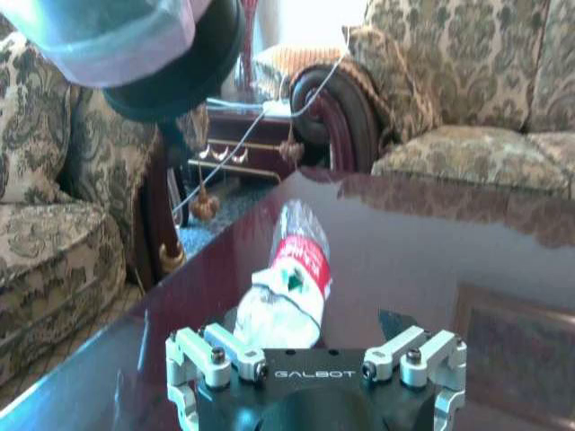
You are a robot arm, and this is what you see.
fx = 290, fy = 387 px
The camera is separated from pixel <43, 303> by 20.7 in.
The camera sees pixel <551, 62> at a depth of 46.3 in.
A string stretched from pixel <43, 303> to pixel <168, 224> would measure 13.7 in.
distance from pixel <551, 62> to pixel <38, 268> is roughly 68.3 in
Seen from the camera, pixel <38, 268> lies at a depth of 20.3 in.
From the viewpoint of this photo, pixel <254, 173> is 52.6 in away.
